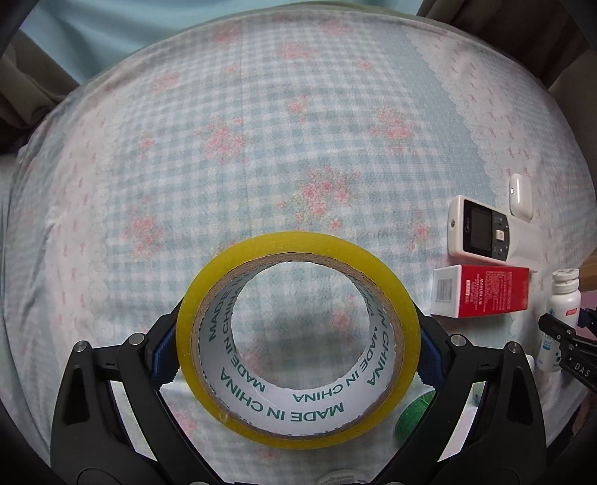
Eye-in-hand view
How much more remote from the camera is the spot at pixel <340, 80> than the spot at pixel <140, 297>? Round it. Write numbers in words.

Five centimetres

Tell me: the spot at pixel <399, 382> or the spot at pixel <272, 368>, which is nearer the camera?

The spot at pixel <399, 382>

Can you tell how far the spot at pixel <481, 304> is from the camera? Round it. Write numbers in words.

Thirteen centimetres

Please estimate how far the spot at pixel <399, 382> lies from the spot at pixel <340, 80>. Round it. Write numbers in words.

Twenty-eight centimetres

